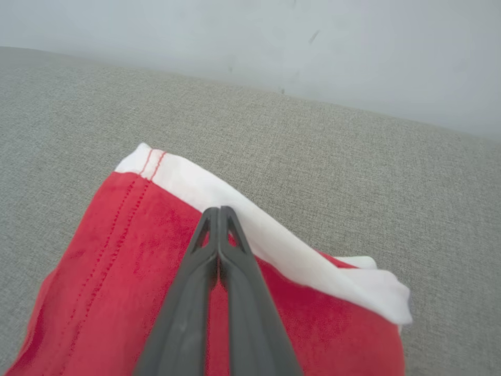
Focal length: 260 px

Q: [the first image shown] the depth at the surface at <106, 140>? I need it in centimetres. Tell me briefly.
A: Its depth is about 21.5 cm.
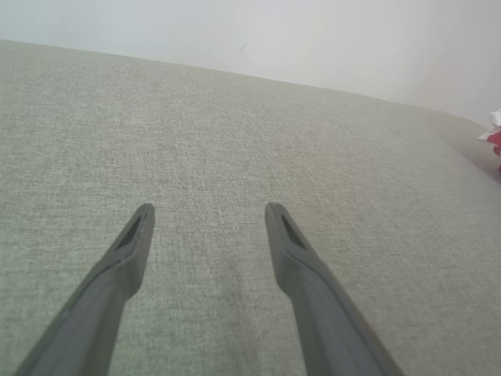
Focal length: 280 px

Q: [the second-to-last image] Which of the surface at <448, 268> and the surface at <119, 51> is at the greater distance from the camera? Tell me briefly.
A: The surface at <119, 51>, by depth.
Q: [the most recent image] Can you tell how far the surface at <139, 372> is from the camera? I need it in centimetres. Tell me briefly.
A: Close to 8.9 cm.
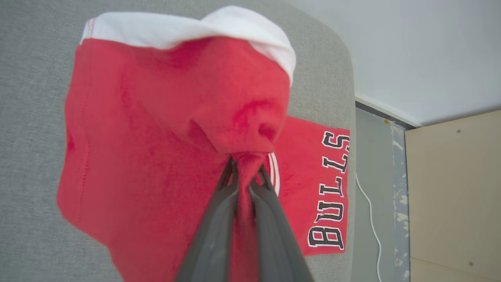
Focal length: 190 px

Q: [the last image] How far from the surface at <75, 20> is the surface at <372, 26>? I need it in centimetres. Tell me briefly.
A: It's about 56.0 cm.
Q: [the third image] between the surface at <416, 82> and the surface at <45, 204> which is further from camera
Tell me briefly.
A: The surface at <416, 82> is the more distant one.
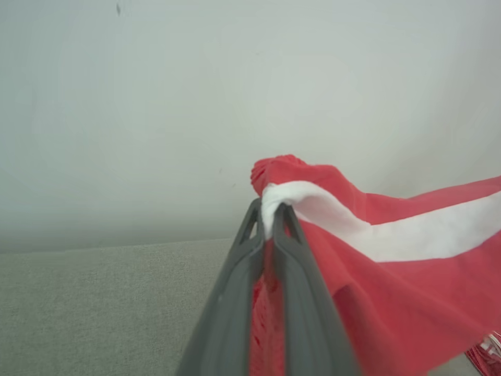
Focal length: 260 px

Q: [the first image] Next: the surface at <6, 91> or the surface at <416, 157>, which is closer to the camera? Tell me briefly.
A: The surface at <416, 157> is the nearer one.
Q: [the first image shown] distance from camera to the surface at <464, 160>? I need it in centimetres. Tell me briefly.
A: I'd estimate 21.8 cm.
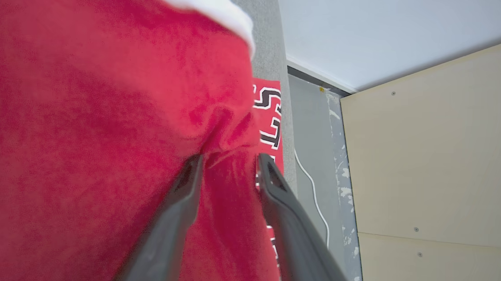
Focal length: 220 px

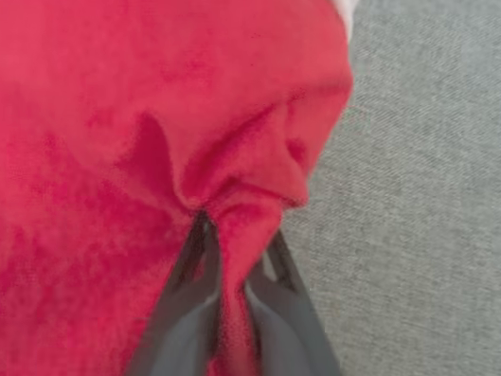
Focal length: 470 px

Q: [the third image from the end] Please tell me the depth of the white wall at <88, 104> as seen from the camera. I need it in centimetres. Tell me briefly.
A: I'd say 33.3 cm.
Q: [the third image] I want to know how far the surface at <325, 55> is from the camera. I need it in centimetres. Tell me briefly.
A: The camera is 33.5 cm from the surface at <325, 55>.
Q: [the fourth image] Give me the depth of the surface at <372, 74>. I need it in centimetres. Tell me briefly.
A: I'd say 44.0 cm.
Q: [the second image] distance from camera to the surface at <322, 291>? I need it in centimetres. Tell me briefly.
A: I'd estimate 7.2 cm.
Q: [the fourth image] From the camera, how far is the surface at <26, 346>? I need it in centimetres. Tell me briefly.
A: Depth: 22.3 cm.
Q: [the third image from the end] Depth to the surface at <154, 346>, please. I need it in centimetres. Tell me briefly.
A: That's 25.2 cm.
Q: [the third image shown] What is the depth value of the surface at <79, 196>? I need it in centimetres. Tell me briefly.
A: 16.5 cm from the camera.
